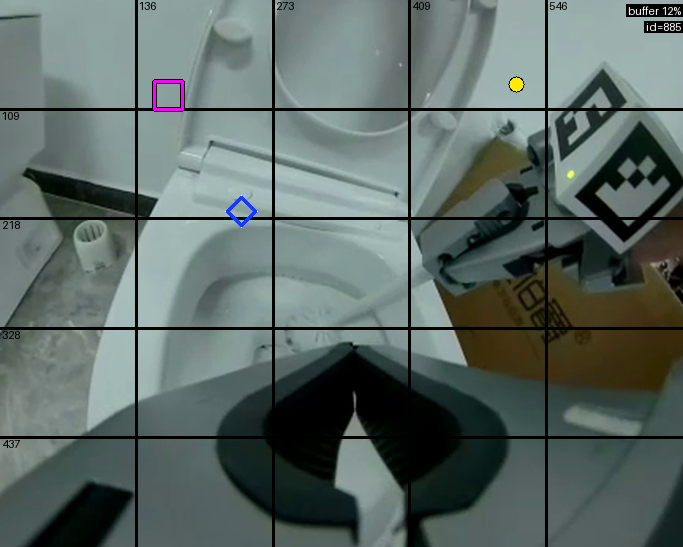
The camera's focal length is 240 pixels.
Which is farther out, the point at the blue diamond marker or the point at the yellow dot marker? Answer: the point at the yellow dot marker
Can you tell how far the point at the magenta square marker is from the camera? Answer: about 0.400 m
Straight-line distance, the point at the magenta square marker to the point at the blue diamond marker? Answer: about 0.475 m
